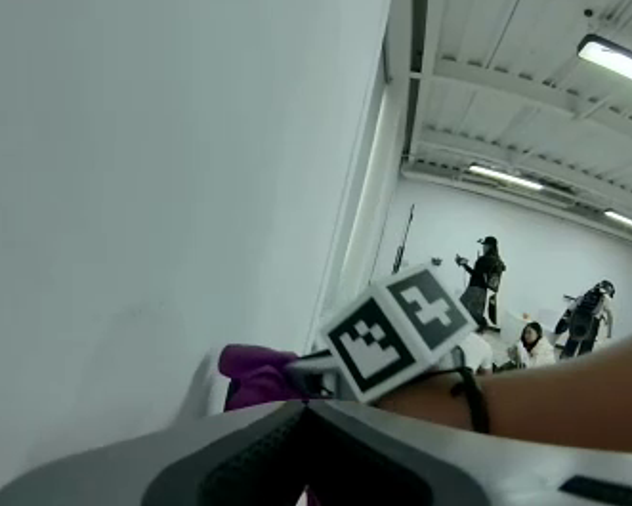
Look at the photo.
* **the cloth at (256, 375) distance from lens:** 30.0 cm
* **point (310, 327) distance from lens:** 81.8 cm
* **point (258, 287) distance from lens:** 41.7 cm
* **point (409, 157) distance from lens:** 456.0 cm
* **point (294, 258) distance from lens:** 54.9 cm
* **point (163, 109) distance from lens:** 17.9 cm
